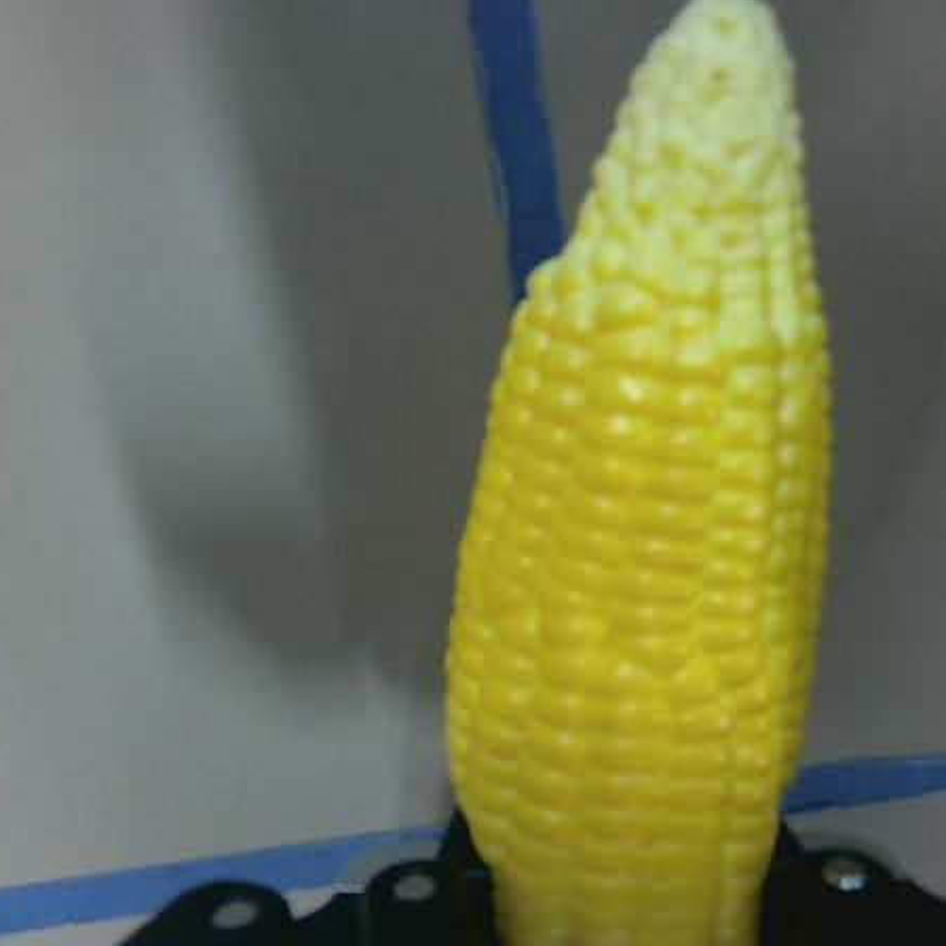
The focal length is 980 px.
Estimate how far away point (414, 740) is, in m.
0.192
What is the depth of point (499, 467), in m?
0.115
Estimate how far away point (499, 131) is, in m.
0.165
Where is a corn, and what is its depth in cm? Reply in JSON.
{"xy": [640, 566], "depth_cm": 10.8}
